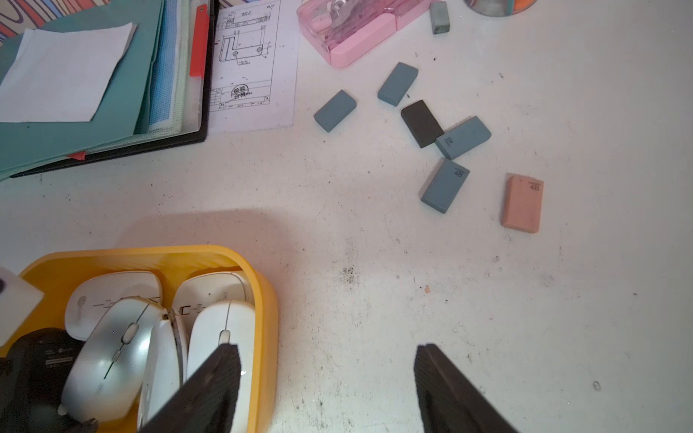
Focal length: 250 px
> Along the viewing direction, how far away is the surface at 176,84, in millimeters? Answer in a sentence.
Looking through the camera, the surface at 176,84 is about 311mm away.
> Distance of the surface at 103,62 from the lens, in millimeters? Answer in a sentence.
The depth of the surface at 103,62 is 319mm.
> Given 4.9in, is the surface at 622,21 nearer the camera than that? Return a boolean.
false
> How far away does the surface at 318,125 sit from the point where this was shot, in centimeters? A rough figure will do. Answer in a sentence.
The z-distance from the camera to the surface at 318,125 is 30cm.
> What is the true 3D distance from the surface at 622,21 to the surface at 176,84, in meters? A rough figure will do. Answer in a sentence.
The real-world distance between the surface at 622,21 and the surface at 176,84 is approximately 0.53m.
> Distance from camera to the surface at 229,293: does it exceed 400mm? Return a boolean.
false
